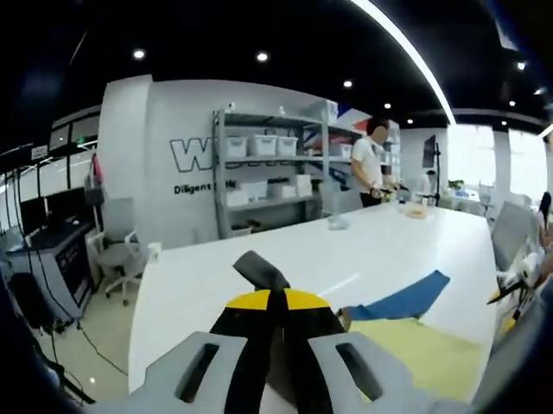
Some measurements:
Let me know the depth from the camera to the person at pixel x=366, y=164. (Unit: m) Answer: 1.568 m
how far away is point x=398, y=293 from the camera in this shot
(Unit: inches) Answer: 16.8 in
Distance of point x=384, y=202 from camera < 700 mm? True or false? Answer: false
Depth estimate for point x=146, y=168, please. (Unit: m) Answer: 1.898 m
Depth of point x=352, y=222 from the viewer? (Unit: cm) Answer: 114.8 cm
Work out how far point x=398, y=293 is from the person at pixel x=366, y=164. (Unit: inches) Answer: 55.0 in
